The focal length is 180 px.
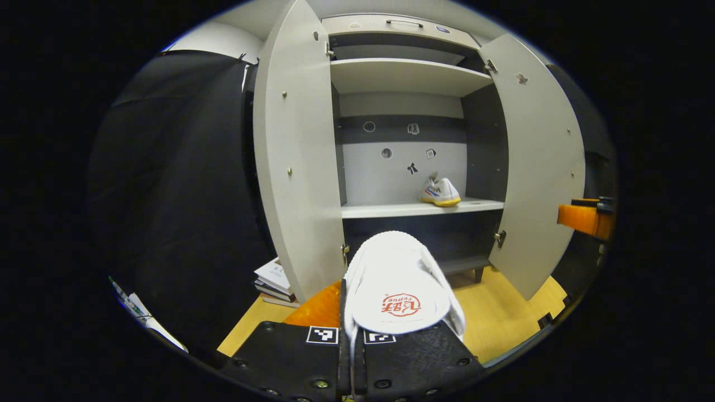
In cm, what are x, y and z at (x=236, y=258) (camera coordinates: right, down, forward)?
(-63.1, 34.1, 73.4)

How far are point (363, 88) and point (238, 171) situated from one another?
754mm

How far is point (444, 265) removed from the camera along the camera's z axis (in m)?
0.436

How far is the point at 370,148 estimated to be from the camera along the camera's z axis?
62.8 centimetres

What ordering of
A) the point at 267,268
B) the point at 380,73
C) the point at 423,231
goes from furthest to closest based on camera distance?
the point at 423,231 → the point at 267,268 → the point at 380,73

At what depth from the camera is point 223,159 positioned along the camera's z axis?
67.9cm

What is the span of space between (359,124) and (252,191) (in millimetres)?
710

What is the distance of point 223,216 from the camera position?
68.9 centimetres

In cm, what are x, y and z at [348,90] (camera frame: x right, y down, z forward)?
(-3.1, -44.5, 51.3)

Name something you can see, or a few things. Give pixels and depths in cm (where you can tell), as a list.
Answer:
- white shoe (396,285)
- wooden floor (497,312)
- open shoe cabinet (405,209): 39.8 cm

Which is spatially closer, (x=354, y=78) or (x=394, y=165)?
(x=354, y=78)

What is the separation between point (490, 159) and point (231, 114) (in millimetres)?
1185

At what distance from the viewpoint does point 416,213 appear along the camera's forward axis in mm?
389

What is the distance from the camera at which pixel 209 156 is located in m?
0.595

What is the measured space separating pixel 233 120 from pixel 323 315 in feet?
3.467

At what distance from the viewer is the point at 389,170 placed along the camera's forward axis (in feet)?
2.135

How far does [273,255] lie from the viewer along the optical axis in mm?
998

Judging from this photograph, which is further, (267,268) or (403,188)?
(403,188)
